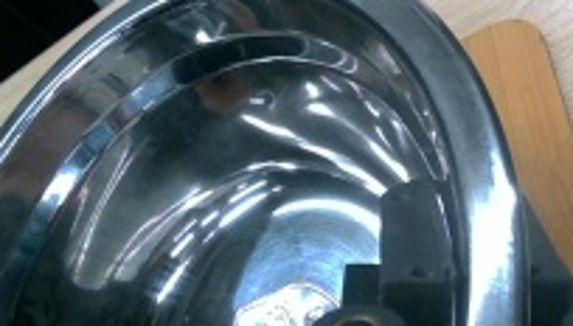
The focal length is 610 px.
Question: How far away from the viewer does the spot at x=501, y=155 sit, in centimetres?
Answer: 8.1

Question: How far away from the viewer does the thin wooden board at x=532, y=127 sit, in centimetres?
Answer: 13.8

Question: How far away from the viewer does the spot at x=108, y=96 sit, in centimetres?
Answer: 19.5

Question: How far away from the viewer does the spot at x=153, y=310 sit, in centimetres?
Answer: 18.8

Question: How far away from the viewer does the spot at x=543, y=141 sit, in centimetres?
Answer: 13.3

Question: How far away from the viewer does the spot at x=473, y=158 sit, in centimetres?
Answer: 8.3

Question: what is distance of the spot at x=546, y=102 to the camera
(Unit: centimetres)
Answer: 13.9

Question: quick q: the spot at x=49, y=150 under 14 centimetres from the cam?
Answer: no

